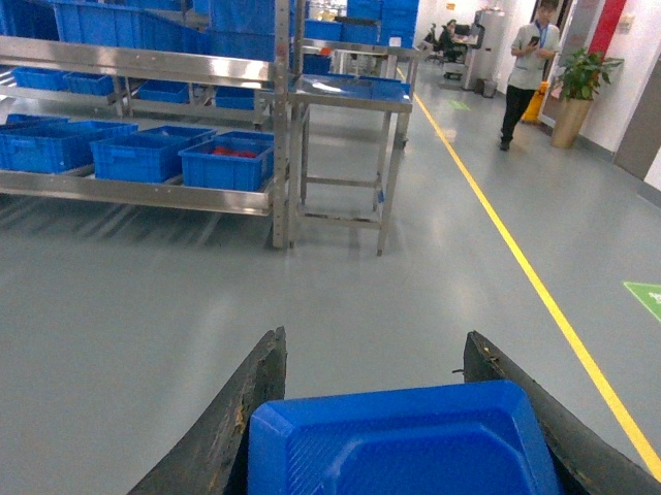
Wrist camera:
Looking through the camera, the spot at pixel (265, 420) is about 0.06 m away.
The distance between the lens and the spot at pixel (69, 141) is 1.90 m.
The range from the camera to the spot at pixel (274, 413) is 0.07 m.
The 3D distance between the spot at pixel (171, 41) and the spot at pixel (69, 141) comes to 0.66 m.
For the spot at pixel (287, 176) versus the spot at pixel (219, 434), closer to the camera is the spot at pixel (219, 434).
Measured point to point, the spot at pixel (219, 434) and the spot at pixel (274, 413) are 0.01 m apart.
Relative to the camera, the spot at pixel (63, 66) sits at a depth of 1.60 m.
